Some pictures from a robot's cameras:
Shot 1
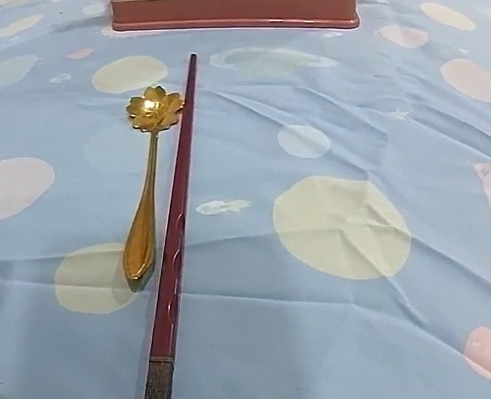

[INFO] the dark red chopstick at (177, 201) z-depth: 0.18 meters
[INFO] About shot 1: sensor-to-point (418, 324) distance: 0.14 meters
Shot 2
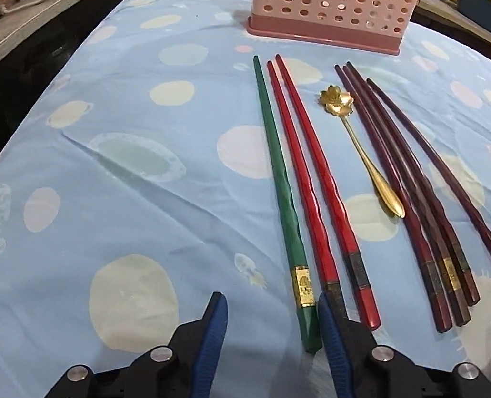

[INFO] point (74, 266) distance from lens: 0.13 meters
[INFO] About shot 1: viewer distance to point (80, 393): 0.12 meters
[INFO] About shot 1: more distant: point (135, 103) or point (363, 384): Point (135, 103)
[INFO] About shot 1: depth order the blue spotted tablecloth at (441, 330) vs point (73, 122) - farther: Point (73, 122)
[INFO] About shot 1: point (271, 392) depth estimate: 0.12 meters
